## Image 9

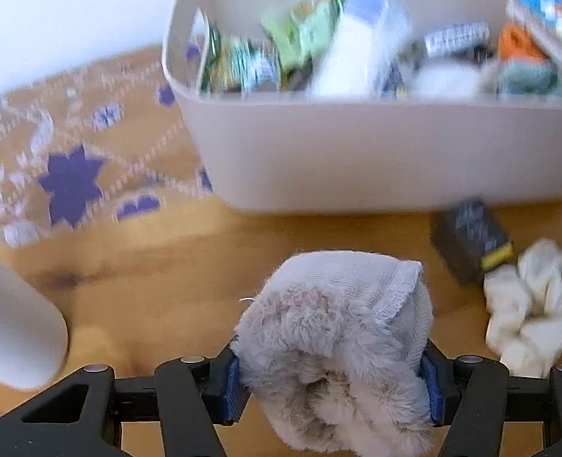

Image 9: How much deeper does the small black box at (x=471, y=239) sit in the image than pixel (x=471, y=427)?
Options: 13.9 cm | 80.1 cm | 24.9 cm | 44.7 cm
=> 13.9 cm
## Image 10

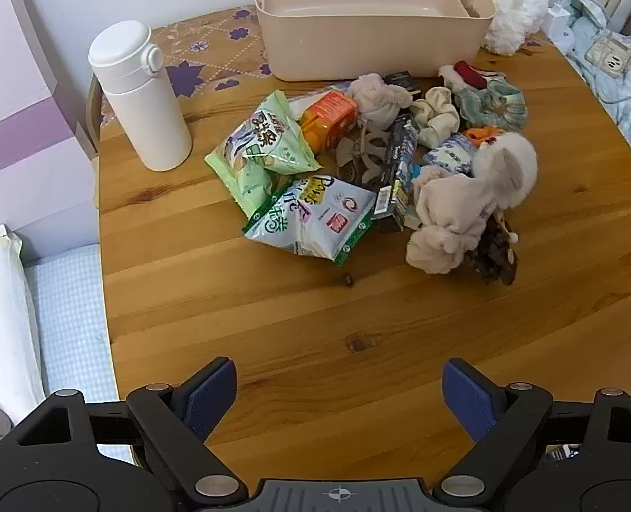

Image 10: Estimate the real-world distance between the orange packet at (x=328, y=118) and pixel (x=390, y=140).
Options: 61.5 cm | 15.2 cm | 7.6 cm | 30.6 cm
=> 7.6 cm
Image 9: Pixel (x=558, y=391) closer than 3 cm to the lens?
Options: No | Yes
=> No
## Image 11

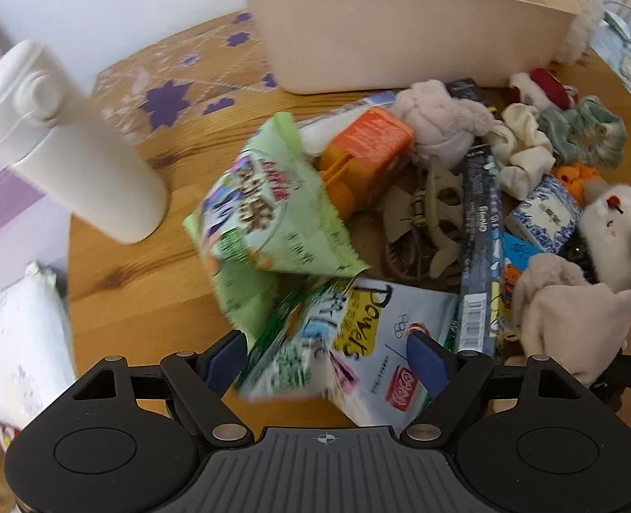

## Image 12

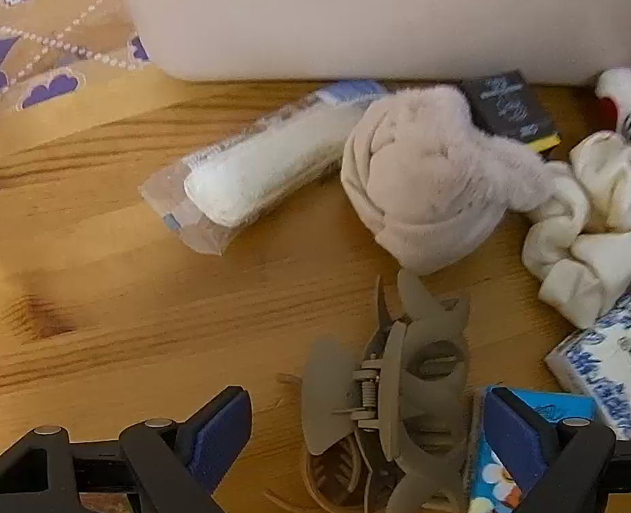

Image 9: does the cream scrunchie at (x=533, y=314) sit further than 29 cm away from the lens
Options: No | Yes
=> No
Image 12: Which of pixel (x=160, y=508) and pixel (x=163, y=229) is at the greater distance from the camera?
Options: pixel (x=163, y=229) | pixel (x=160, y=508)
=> pixel (x=163, y=229)
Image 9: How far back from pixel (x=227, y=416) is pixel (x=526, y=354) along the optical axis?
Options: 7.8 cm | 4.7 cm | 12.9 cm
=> 7.8 cm
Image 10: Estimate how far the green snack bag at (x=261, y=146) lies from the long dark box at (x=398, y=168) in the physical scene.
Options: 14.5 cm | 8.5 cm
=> 14.5 cm
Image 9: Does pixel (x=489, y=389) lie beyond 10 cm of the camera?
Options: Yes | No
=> No
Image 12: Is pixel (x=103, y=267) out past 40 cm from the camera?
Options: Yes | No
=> No
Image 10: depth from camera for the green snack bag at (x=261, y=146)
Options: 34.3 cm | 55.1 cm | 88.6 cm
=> 34.3 cm
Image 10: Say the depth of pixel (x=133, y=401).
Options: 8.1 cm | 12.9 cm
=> 8.1 cm
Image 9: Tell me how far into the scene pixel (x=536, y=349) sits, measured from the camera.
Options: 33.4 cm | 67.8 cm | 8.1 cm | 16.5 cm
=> 16.5 cm
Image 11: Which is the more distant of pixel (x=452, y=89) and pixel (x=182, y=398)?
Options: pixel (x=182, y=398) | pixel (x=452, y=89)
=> pixel (x=452, y=89)
